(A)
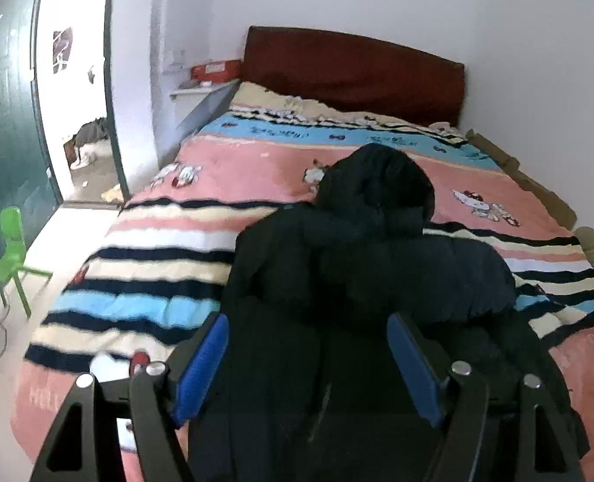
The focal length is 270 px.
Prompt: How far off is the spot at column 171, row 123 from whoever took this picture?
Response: Around 124.4cm.

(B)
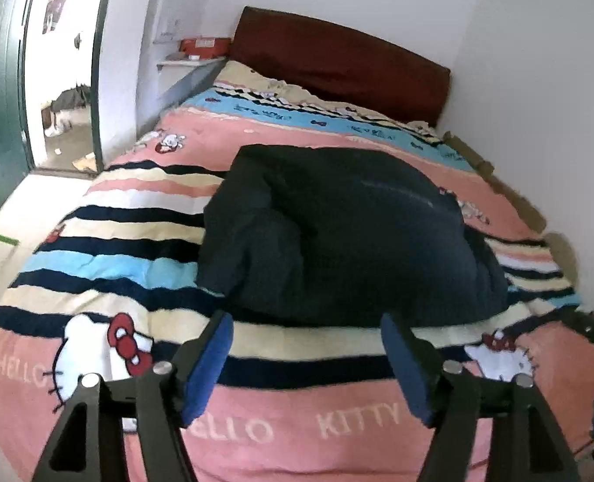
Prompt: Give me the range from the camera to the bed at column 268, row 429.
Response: It's roughly 20.9cm from the lens.

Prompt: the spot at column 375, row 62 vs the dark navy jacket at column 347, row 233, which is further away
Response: The spot at column 375, row 62 lies farther out.

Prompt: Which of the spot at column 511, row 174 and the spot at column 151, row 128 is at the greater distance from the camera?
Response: The spot at column 151, row 128 is the farther one.

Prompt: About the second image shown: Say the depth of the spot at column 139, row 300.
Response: 29.7cm.

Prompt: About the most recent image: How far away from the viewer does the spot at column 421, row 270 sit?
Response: The depth is 30.3cm.

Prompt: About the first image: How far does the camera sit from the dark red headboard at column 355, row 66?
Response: About 135.2cm from the camera.

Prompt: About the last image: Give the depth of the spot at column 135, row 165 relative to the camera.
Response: Depth: 52.0cm.

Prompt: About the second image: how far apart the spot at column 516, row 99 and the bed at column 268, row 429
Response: 164.0cm

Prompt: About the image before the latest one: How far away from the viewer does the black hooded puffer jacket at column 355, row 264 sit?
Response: I'd say 34.2cm.

